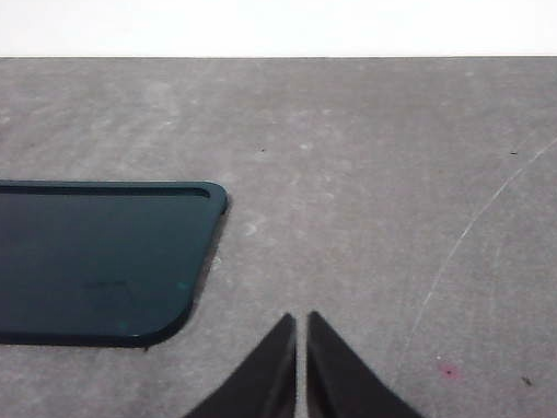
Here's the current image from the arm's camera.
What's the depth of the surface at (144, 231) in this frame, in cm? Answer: approximately 35.5 centimeters
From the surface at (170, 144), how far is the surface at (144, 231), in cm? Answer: approximately 14.7 centimeters
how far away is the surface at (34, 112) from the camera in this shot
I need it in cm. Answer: approximately 56.2 centimeters
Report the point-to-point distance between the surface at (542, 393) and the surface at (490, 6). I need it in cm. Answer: approximately 55.4 centimeters
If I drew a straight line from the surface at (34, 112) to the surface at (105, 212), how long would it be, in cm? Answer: approximately 25.6 centimeters
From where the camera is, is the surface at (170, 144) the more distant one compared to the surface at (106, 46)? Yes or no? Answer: no
